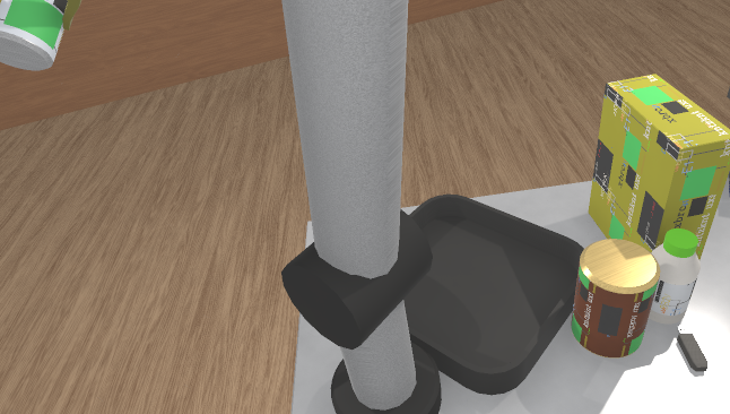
Operator: The can near 22,27 — depth (inches)? Reply in plain English.
Robot: Roughly 22.3 inches from the viewpoint.
Operator: the depth at the tray near 489,292 (inches)? Reply in plain English.
Robot: 25.1 inches.
Operator: Tell me the distance from the viewpoint to the bottle near 675,275. [inches] Reply in plain English.
Robot: The camera is 20.5 inches from the bottle near 675,275.
Operator: Looking from the camera, how much further away is the spot at 446,353 than the spot at 405,274 (inches)? Reply in plain English.
Robot: Roughly 5.1 inches farther from the camera.
Operator: Need depth of the spot at 374,165 from the camera. [inches] Reply in plain English.
Robot: Estimated at 12.4 inches.
Operator: How far does the camera sit from the spot at 584,343 (inches)? Reply in plain English.
Robot: Somewhere near 21.7 inches.
Operator: How far is the spot at 579,171 from where the picture was taken (inches)? Reply in plain English.
Robot: That's 83.2 inches.
Operator: What's the camera depth reading for the spot at 568,243 (inches)? Reply in plain English.
Robot: It's 24.9 inches away.
